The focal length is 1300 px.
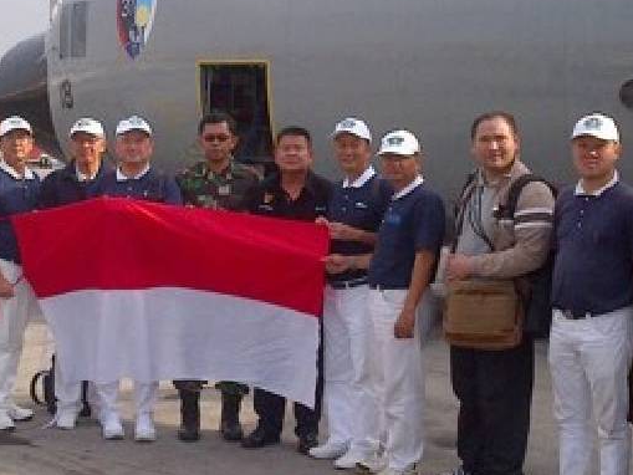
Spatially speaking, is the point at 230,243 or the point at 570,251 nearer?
the point at 570,251

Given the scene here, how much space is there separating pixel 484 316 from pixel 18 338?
3.05 metres

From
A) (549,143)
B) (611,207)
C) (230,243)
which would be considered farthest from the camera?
(549,143)

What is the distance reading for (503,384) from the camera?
6.58 m

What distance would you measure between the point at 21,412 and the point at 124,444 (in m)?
0.89

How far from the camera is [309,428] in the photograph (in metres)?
7.63

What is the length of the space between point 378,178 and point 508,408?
153 cm

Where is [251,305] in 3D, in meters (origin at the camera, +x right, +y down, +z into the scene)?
(-0.38, 0.40, 7.69)

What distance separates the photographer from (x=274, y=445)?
7.73 m

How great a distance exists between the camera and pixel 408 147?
6.88 metres

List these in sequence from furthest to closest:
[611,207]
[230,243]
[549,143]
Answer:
[549,143]
[230,243]
[611,207]

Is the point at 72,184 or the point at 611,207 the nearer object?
the point at 611,207

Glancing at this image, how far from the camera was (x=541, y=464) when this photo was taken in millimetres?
7576

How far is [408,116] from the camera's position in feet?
36.8

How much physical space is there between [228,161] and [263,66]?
4.00m

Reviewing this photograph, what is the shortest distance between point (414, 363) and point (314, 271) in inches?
33.5

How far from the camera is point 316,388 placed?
755 cm

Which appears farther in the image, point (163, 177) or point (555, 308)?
point (163, 177)

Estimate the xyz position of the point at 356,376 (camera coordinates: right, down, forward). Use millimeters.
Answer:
(218, 771, 7289)

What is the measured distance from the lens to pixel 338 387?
7.43 metres

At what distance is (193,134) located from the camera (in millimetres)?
12474

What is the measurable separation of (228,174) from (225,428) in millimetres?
1545

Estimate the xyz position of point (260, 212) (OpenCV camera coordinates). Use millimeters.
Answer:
(-333, -151, 7720)
